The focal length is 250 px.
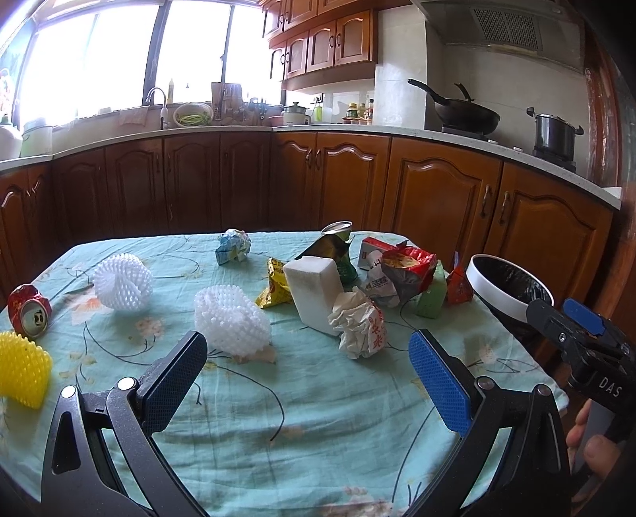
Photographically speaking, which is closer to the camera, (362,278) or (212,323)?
(212,323)

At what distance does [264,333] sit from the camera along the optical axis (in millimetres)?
223

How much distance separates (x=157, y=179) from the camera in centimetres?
115.5

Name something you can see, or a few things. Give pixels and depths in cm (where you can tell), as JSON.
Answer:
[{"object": "red snack bag", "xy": [405, 271], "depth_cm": 25.5}, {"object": "yellow wrapper", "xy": [276, 288], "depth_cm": 29.1}, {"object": "green carton", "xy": [433, 292], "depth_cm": 27.5}, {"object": "yellow foam net", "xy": [22, 367]}, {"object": "crumpled blue paper", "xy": [233, 245], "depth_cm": 36.8}, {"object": "crushed red can", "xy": [29, 310]}]

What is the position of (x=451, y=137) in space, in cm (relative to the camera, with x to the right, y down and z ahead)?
(49.1, -41.7, 64.4)

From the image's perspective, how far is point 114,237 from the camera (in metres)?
1.10

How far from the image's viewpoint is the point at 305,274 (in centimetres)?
22.8

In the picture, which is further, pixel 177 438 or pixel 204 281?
pixel 204 281

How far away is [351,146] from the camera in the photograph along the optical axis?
1023 mm

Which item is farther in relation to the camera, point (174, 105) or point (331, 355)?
point (174, 105)

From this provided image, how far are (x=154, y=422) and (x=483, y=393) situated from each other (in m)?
0.11

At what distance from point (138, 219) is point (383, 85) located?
1595 millimetres

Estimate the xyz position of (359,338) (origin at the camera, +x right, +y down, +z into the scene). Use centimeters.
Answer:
(4.8, 7.0, 21.2)

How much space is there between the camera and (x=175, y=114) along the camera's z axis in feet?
4.49

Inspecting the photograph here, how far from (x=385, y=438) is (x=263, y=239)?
0.41 m

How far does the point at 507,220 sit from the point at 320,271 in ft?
2.46

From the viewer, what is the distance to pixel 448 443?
0.433ft

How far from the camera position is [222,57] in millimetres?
1510
